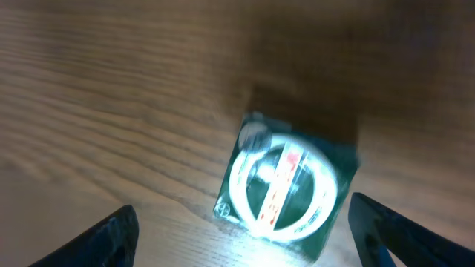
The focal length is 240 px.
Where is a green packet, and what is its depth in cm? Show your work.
Position in the image: (291, 170)
Edge pixels: (266, 239), (304, 133)
Apparent size = √((304 − 266)² + (239 − 133)²) = 113 px
True size ≈ 5.9 cm
Depth = focal length × true size / apparent size = 240 × 5.9 / 113 = 12.5 cm
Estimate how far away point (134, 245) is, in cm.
8.8
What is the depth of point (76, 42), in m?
0.190
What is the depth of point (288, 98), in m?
0.147
